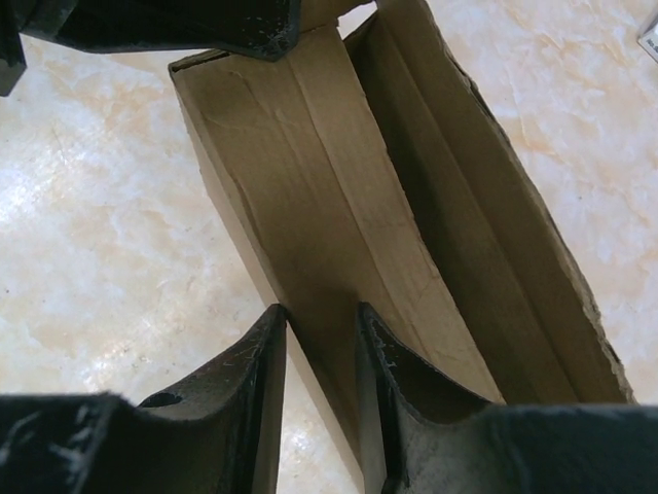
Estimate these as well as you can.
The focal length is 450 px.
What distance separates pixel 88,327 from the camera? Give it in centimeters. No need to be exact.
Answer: 29 centimeters.
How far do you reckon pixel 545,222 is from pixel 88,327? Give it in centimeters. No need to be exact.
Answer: Roughly 28 centimeters.
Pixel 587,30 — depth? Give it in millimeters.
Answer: About 396 millimeters from the camera.
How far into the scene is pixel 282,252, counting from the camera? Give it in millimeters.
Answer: I'd say 148 millimeters.
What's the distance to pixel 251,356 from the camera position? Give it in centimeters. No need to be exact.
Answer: Looks like 10 centimeters.
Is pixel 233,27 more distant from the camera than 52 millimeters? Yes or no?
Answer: Yes
